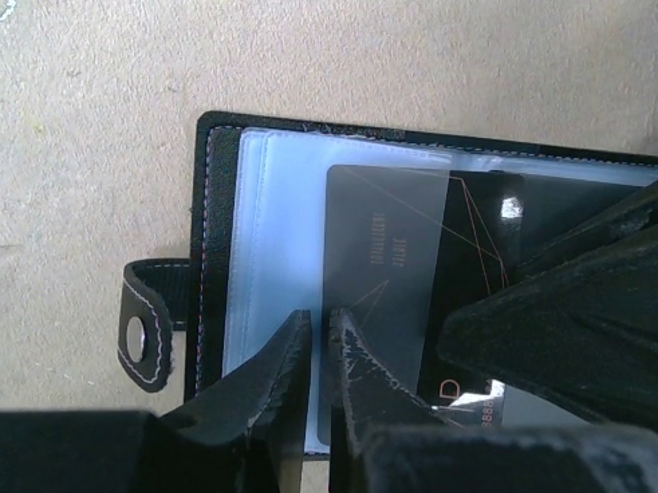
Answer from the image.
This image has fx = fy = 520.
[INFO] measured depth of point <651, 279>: 4.3 inches
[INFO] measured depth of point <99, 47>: 5.3 inches
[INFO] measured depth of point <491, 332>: 5.3 inches
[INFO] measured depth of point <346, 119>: 5.9 inches
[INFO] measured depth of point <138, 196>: 5.7 inches
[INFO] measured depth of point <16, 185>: 5.4 inches
